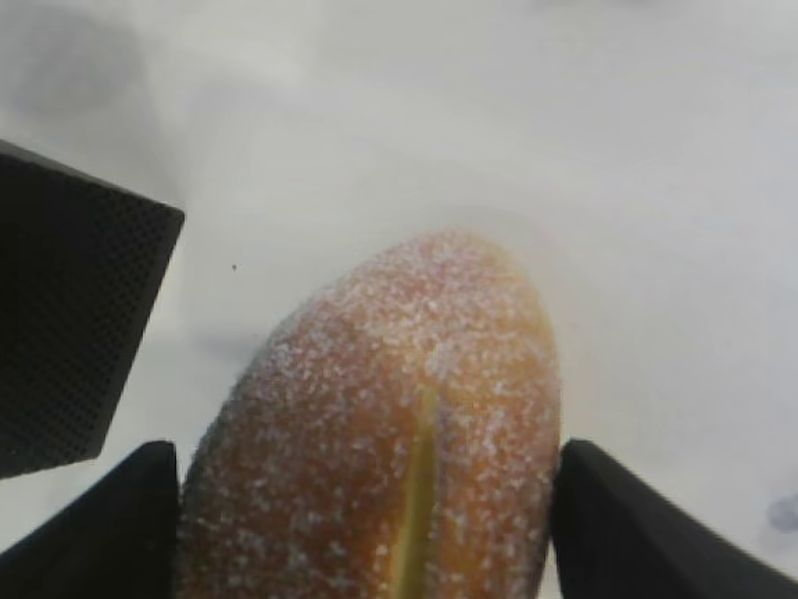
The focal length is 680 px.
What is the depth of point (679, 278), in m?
0.143
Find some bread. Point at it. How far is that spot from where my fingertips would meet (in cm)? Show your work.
Where the fingertips would meet: pixel (368, 490), depth ≈ 12.0 cm
Bread: pixel (368, 492), depth ≈ 9.9 cm
Ahead = object depth - fingertip depth = 9.9 - 12.0 = -2.1 cm
Right of the fingertips ≈ 0.0 cm
Down from the fingertips ≈ -0.5 cm
Straight-line distance = sqrt(ahead^2 + right^2 + down^2) = sqrt((-2.1)^2 + 0.0^2 + (-0.5)^2) = 2.2 cm
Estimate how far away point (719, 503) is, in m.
0.138
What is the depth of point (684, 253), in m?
0.143
